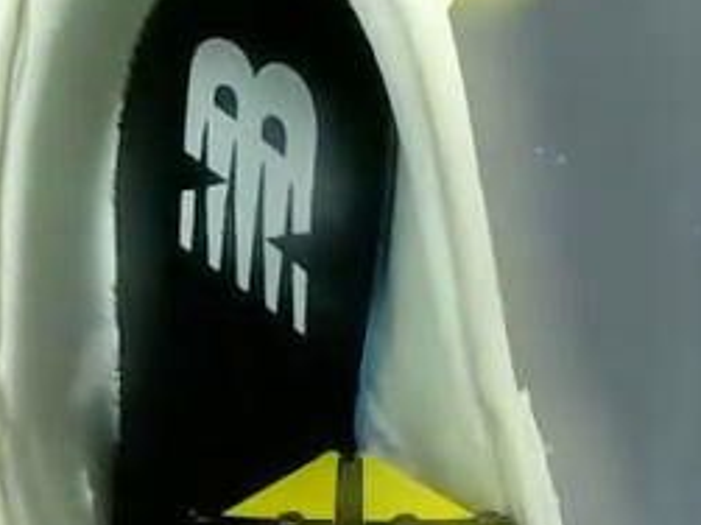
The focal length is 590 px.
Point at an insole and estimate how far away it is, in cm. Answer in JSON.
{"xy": [255, 152], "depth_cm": 11.9}
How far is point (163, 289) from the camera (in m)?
0.117
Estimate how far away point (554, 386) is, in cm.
16.9
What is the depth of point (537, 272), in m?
0.163
